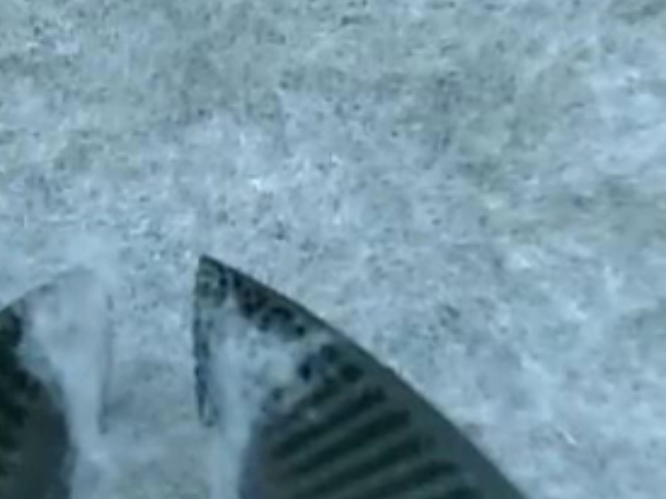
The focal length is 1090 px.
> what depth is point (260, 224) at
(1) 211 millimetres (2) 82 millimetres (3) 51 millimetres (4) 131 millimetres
(4)
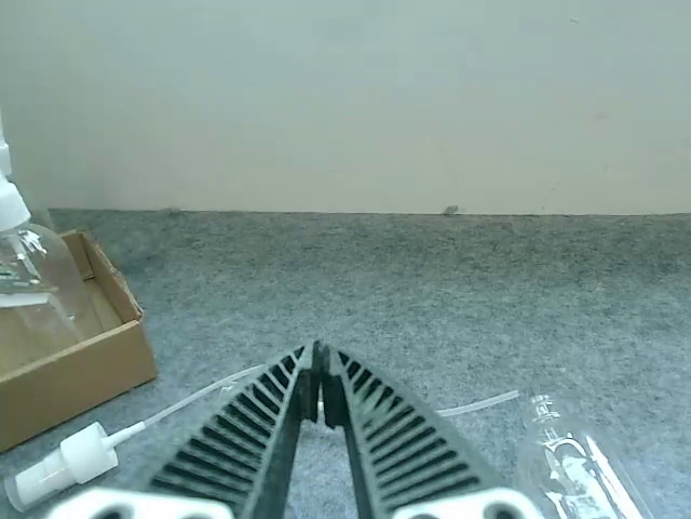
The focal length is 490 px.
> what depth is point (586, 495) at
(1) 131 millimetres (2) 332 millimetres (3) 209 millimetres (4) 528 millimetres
(3)
